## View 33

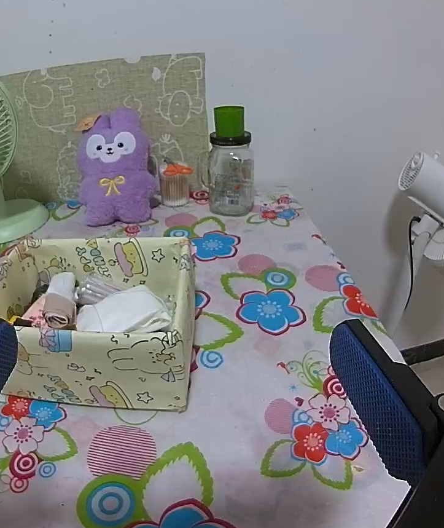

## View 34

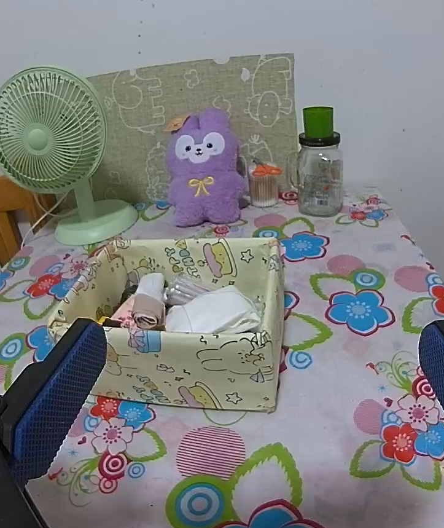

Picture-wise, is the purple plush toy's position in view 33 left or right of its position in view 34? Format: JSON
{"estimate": "left"}
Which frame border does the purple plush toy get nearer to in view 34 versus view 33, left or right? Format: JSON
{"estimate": "right"}
